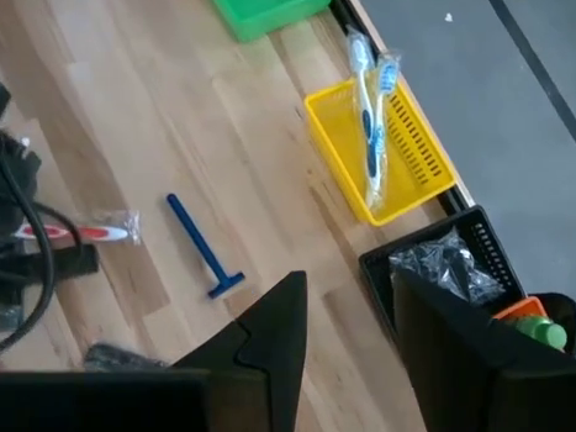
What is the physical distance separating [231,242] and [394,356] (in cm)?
21.0

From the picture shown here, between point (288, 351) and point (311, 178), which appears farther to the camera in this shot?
point (311, 178)

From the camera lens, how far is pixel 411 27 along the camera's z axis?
62.25 inches

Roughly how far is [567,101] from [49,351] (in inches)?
78.55

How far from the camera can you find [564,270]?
4.685ft

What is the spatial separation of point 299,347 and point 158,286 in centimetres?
34.1

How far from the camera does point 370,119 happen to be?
41.6 centimetres

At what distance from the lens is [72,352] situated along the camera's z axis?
1.228 feet

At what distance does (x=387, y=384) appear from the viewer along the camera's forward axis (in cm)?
41.0

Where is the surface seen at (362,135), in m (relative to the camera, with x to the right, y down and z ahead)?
(0.080, -0.087, 0.425)

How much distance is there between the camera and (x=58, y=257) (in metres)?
0.388

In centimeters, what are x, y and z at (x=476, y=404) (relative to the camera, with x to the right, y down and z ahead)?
(3.0, 3.0, 6.1)

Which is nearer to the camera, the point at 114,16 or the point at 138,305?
the point at 138,305

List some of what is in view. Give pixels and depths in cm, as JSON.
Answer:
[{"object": "orange bin", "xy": [533, 316], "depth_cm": 37.6}, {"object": "black bin", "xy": [447, 259], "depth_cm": 40.7}]

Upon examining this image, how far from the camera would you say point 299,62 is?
483 millimetres

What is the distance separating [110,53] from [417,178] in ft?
1.217

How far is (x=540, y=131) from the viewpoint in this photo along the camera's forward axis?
156.4 cm

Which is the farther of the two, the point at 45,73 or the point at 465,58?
the point at 465,58
